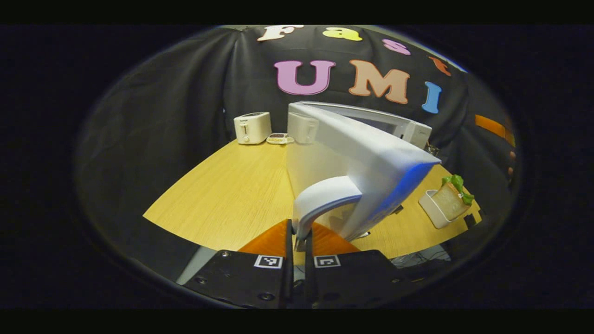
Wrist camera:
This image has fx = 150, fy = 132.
distance between the toaster at (252, 127) and the microwave door at (366, 157): 59.0 cm.
depth of the small dish at (279, 138): 64.8 cm.
the small dish at (279, 138) distance from the door handle at (325, 197): 59.5 cm.
the door handle at (325, 197) distance to camera: 9.1 cm.
camera-to-microwave door at (366, 157) distance: 8.0 cm.
the point at (354, 227) depth estimate: 9.7 cm.
the point at (335, 144) / the point at (280, 129) distance: 73.8 cm.
